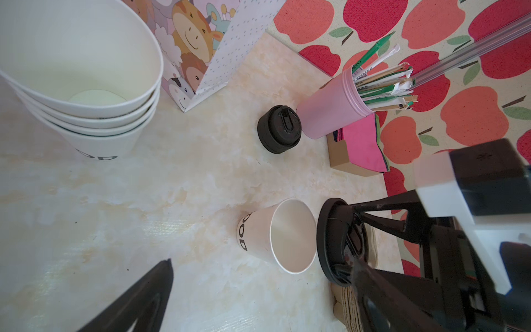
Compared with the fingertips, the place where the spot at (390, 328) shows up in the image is lower.
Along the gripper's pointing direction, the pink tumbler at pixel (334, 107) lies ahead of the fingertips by 35.2 centimetres.
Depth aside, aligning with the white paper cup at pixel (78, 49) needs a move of 15.4 centimetres to the left and 9.7 centimetres up.
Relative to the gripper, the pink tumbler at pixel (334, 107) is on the right.
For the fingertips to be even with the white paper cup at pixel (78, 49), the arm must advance 11.7 centimetres.
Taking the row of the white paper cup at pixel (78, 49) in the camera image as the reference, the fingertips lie below it.
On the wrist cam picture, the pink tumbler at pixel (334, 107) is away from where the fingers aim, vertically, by 0.5 centimetres up.
